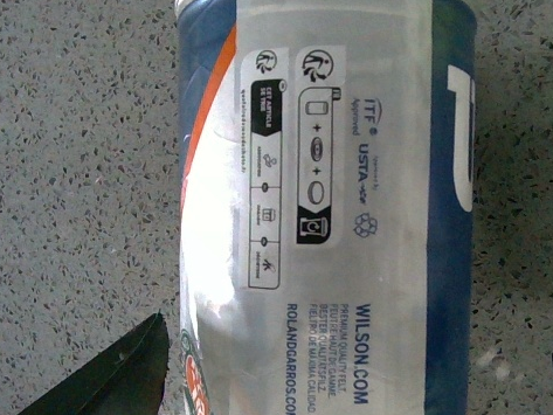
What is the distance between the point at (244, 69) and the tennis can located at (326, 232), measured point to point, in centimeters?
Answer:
3.3 cm
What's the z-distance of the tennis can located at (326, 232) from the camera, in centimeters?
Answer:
8.3 cm
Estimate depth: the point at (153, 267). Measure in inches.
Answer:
7.3 in
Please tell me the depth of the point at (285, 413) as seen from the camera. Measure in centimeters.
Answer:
8.5 cm
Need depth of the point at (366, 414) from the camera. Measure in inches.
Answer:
3.3 in
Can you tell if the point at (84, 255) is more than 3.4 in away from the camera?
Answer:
yes
